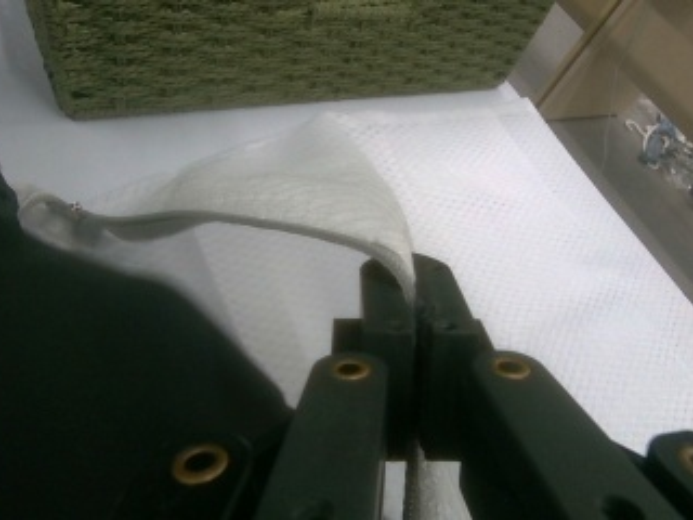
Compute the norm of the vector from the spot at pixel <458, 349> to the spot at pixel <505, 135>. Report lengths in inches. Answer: 14.9 inches
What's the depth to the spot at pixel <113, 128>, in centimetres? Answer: 28.8 centimetres
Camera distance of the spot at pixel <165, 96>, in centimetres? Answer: 29.8 centimetres
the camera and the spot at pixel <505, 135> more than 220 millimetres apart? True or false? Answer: true
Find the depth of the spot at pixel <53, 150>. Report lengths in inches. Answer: 10.5 inches
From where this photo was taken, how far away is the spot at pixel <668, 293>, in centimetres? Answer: 36.4 centimetres
